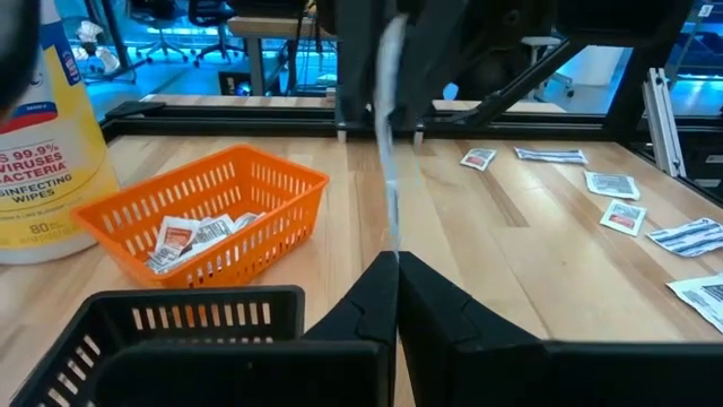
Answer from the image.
If you measured straight from the surface at (381, 280) to the orange basket at pixel (216, 215) with a ruler, what would you get? Give it in meters. Number only.
0.299

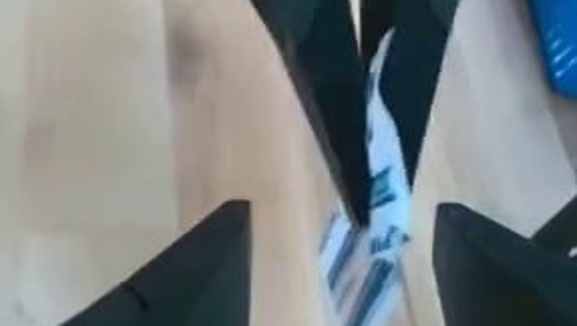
If you measured straight from the surface at (571, 93) to the packet at pixel (376, 228) with a ruler, what would you get? Give it in meters. Number only.
0.209

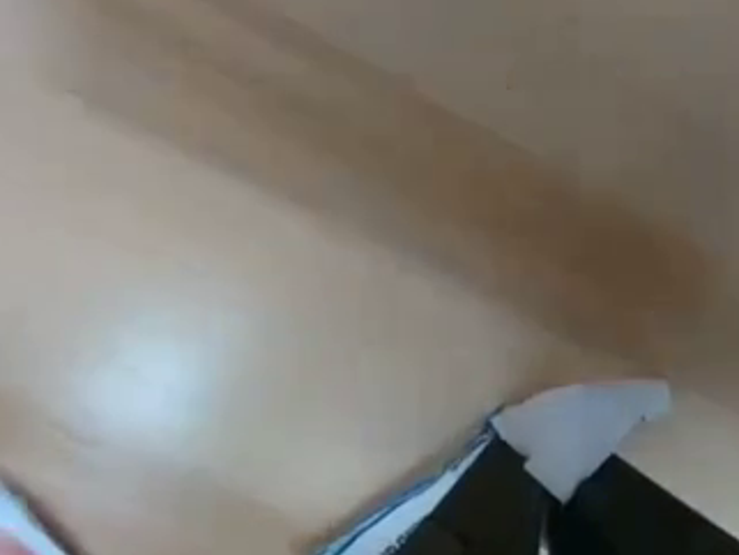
If you measured straight from the white packet at pixel (581, 424) to the surface at (81, 438) with a ruler, what would you get? Give it in meters. Number only.
0.071

